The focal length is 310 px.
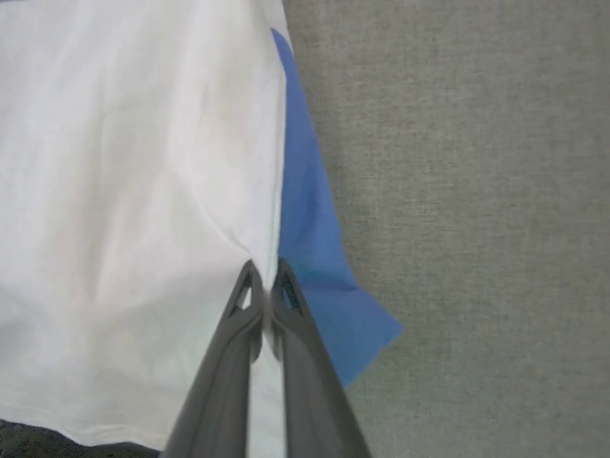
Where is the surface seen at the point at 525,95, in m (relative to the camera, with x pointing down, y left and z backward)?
(-0.051, -0.083, -0.126)

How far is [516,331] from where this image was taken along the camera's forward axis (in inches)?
4.88

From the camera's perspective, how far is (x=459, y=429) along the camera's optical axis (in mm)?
126

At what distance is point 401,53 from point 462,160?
49mm

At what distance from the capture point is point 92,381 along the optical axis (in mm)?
134

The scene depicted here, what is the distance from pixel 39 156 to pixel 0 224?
4.1cm

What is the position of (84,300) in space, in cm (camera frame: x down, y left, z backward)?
(3.3, 9.9, -12.9)

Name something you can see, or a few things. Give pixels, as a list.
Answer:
- blue sleeve [307,210]

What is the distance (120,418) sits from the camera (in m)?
0.14

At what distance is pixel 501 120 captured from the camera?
12.6 centimetres

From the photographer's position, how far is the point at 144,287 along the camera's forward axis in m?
0.13

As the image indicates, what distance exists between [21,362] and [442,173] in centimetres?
21.4

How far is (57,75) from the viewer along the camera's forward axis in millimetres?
135

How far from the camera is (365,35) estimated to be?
13.0 centimetres

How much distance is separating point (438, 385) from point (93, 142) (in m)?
0.18
